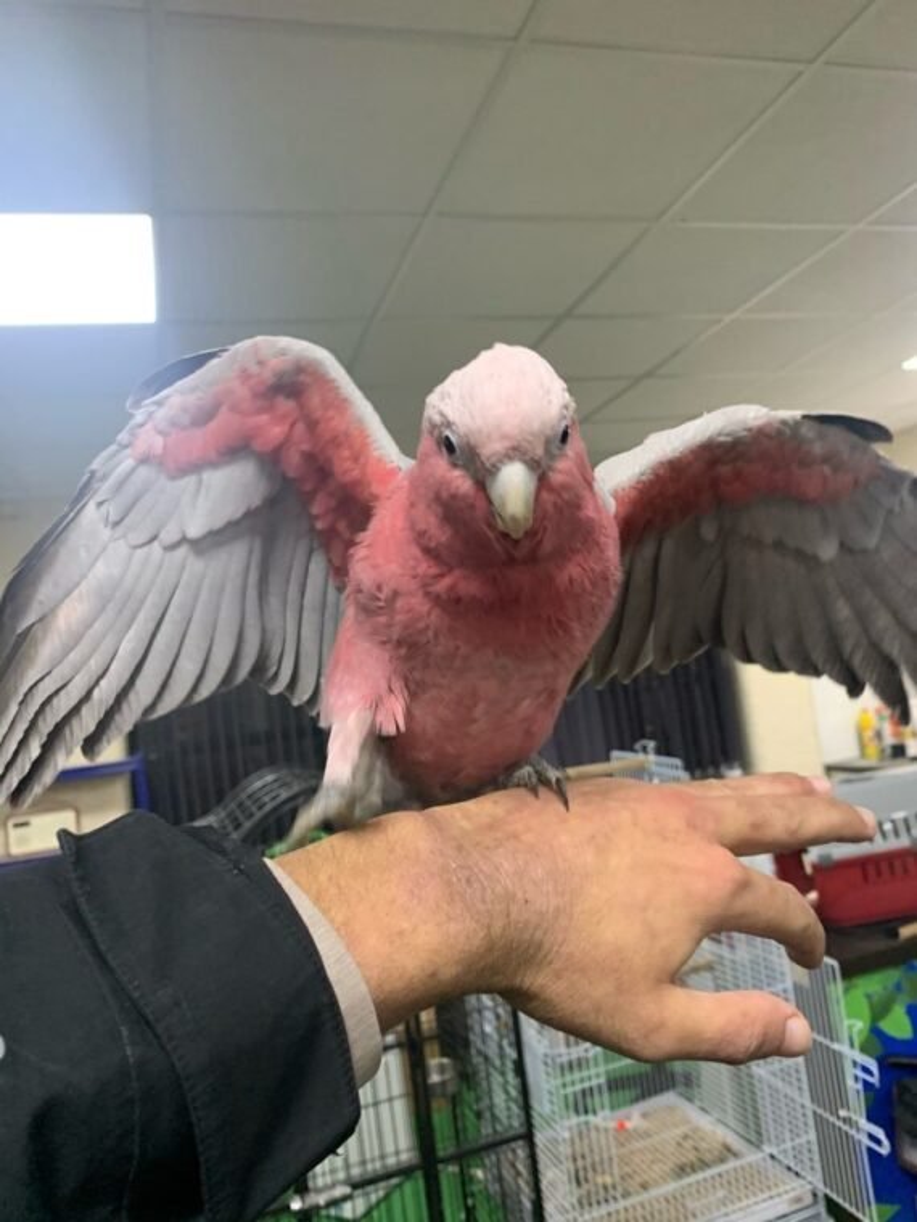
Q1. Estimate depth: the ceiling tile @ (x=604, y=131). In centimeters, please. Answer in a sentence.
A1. From the lens, the ceiling tile @ (x=604, y=131) is about 200.4 centimeters away.

